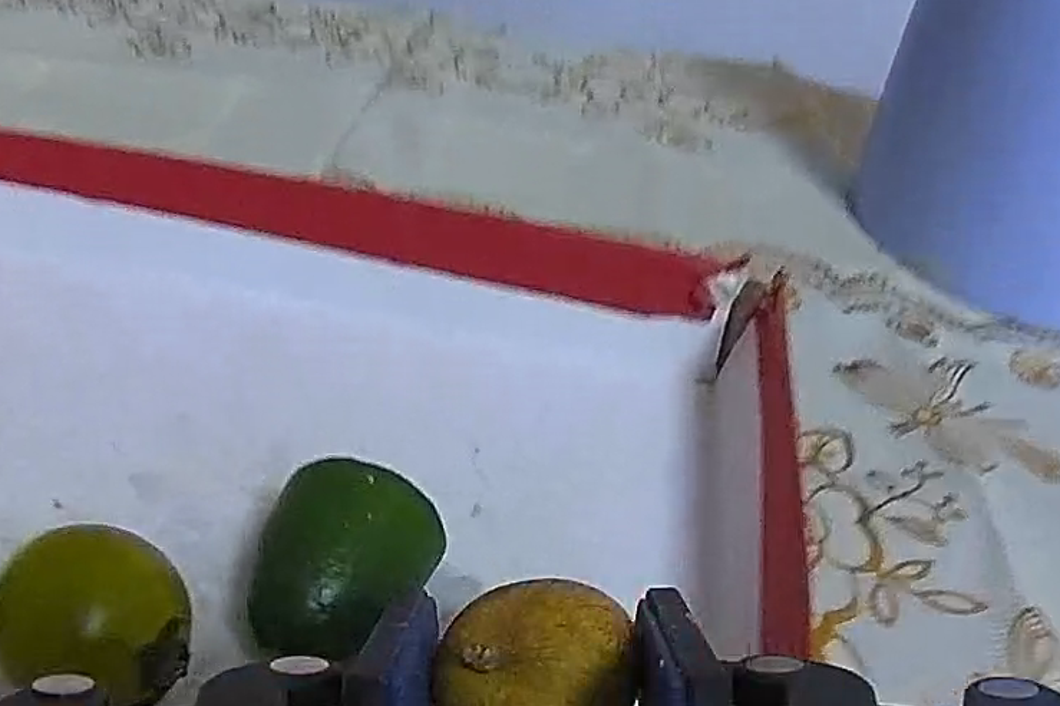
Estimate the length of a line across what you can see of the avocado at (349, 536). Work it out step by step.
True size ≈ 3.9 cm
Endpoints: (252, 637), (406, 479)
Size in pixels = √((406 − 252)² + (637 − 479)²) = 221 px
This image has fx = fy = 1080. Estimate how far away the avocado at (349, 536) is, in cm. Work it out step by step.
Distance from the camera = focal length × true size ÷ size in pixels = 1080 × 3.9 ÷ 221 = 19.1 cm
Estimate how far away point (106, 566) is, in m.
0.159
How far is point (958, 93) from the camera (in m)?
0.365
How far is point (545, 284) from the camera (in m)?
0.278
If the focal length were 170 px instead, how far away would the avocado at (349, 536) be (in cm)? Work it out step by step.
Distance from the camera = focal length × true size ÷ size in pixels = 170 × 3.9 ÷ 221 = 3.0 cm
